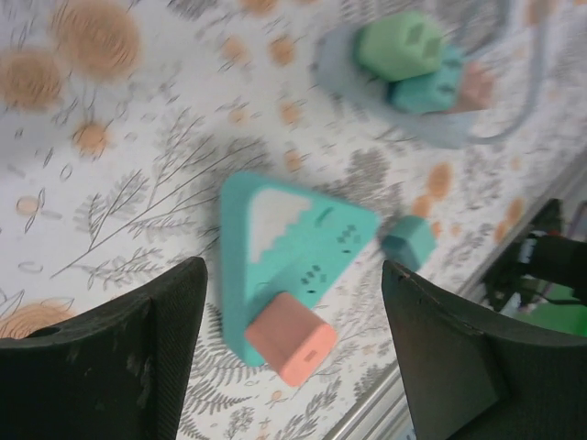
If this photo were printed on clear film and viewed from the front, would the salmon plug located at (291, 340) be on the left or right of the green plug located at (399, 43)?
left
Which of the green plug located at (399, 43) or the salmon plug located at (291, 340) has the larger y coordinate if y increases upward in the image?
the green plug
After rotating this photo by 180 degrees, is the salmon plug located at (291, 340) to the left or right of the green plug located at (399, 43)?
right
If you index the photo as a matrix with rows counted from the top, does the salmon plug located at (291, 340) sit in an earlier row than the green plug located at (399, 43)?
no
